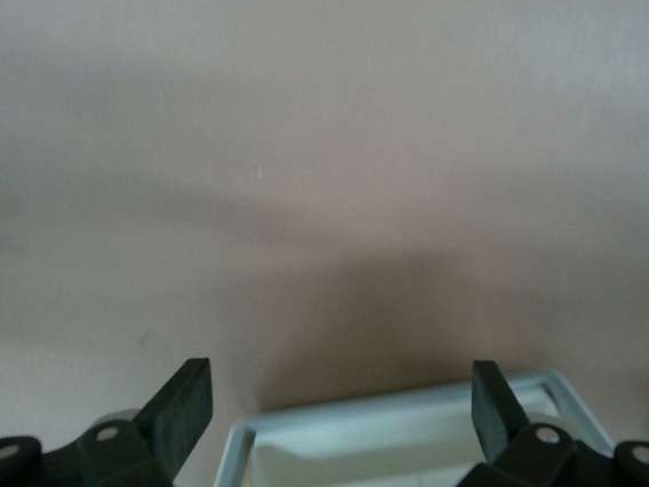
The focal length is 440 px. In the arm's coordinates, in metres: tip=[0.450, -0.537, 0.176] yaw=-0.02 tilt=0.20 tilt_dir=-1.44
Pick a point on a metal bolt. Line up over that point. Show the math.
Metal bolt: at (643, 453)
Going straight down, the gripper lands at: (347, 231)
Offset right in the image ≈ 0.068 m
Offset up in the image ≈ 0.029 m (measured in the arm's xy plane; from this camera angle, the point appears below the landing spot)
Image right, in the arm's axes = (cos(yaw), sin(yaw)) = (cos(-0.02), sin(-0.02)) = (1.000, -0.020)
Image up, in the arm's axes = (-sin(yaw), cos(yaw)) = (0.020, 1.000)
Move = offset right × image right + offset up × image up = 0.068 × (1.000, -0.020) + 0.029 × (0.020, 1.000) = (0.069, 0.028) m
New position = tip + move = (0.450, -0.537) + (0.069, 0.028) = (0.519, -0.509) m
Length of the move = √(0.069² + 0.028²) = 0.074 m
Lined up already (within 0.02 m)? 0.074 ≥ 0.02, so no
